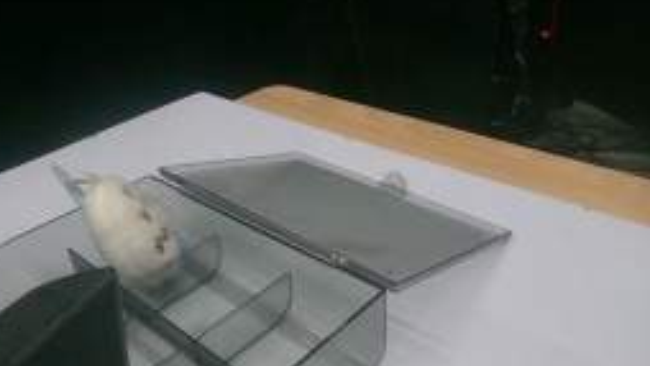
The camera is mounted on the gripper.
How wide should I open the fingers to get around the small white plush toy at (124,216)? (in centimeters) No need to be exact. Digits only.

3

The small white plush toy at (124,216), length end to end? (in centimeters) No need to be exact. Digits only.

6

